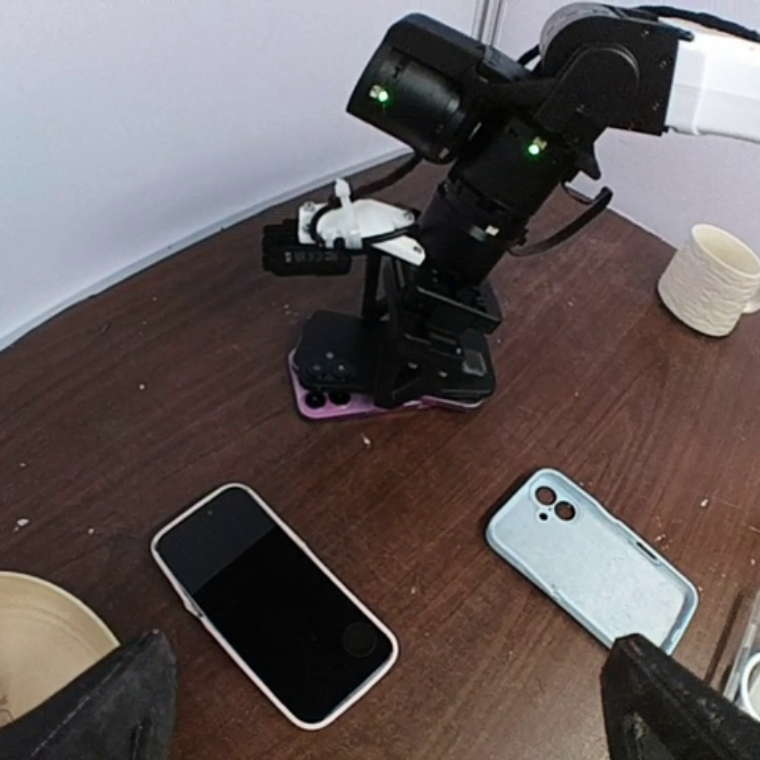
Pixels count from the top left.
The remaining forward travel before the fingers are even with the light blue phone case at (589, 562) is 8 inches.
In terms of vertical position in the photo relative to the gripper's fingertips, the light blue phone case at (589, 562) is further up.
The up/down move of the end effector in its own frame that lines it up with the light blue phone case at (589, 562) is 6 inches down.
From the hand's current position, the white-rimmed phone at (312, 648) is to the left.
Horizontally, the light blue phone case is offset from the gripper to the right.
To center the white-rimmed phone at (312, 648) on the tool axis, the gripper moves 2 inches left and 6 inches down.
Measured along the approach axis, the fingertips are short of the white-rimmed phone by 5 inches.
